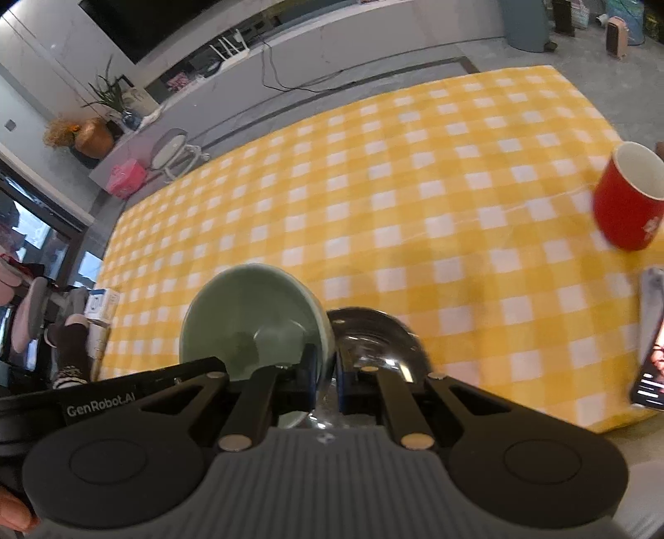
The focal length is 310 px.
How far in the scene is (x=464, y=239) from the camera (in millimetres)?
319

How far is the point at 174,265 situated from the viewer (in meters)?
0.52

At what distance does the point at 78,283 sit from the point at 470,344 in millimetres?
2701

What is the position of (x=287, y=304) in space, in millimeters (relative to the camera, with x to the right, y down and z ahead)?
(-22, 14, 169)

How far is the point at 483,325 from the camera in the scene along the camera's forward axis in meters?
0.27

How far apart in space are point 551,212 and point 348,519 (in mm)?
371

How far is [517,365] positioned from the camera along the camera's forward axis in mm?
242

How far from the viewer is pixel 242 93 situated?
4.971ft

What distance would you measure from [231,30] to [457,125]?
171.1cm

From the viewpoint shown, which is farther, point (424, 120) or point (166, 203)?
point (166, 203)

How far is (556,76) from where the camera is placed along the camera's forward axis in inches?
14.12

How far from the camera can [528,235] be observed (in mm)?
287

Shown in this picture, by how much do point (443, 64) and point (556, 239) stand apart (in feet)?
4.33

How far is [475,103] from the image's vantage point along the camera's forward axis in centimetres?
40.1

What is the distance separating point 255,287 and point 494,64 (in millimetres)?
1509

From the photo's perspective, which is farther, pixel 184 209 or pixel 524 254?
pixel 184 209

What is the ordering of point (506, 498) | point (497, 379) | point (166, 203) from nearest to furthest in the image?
point (506, 498) < point (497, 379) < point (166, 203)

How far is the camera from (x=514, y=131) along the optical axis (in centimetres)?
34.8

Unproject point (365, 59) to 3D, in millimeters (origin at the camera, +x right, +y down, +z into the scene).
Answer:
(196, -1167, 1341)

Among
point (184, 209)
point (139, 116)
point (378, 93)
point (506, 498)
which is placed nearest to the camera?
point (506, 498)

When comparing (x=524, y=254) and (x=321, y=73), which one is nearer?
(x=524, y=254)

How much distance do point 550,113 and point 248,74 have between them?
62.49 inches

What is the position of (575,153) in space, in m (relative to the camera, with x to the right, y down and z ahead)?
(0.334, -0.171, 0.294)
